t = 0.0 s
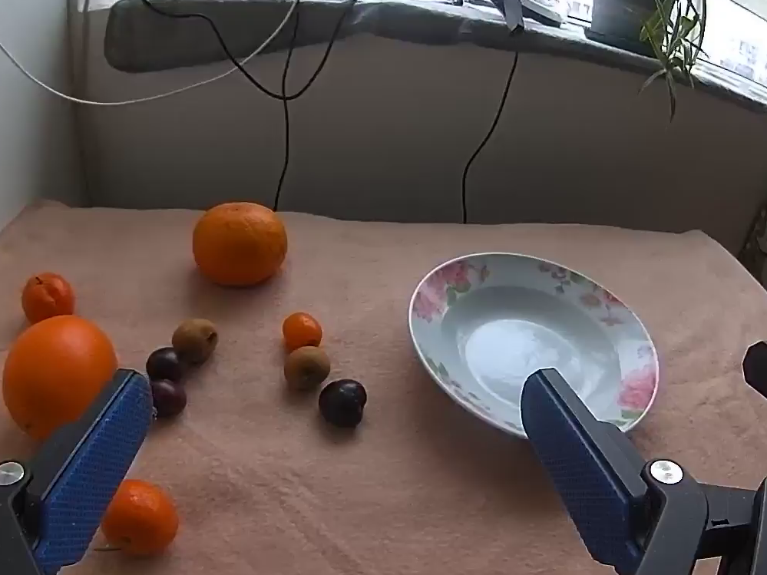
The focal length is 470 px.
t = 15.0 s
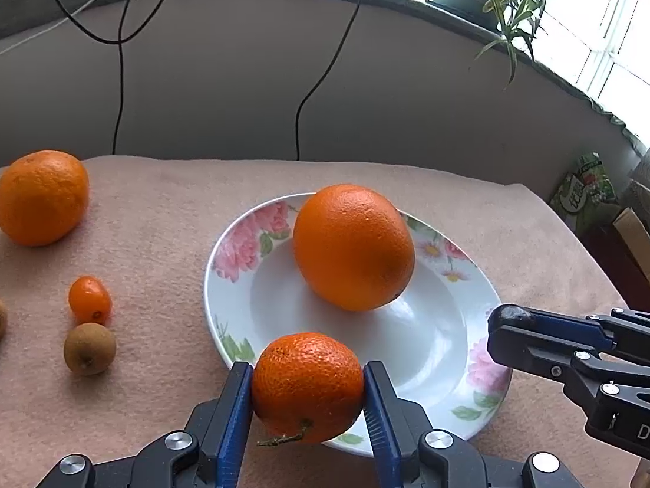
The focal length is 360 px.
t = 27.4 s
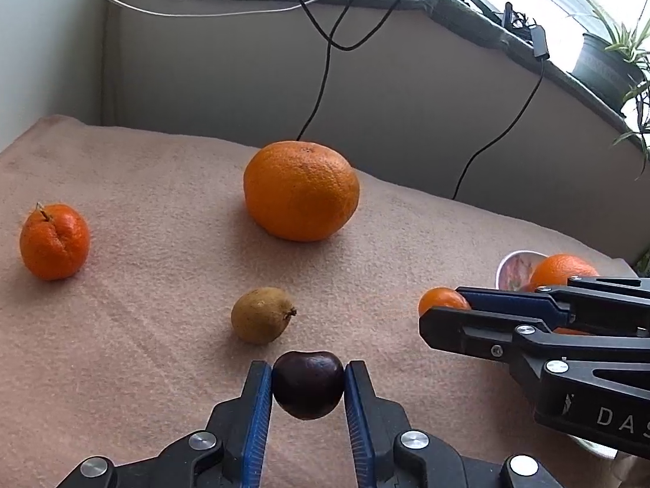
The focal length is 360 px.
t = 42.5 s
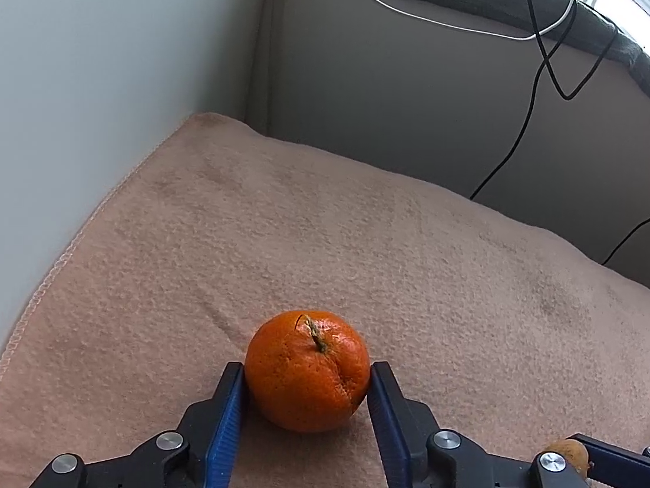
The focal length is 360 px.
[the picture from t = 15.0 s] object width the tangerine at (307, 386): 34 millimeters.
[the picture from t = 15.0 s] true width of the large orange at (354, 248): 62 millimeters.
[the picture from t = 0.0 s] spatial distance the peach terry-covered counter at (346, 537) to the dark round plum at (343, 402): 76 millimeters.
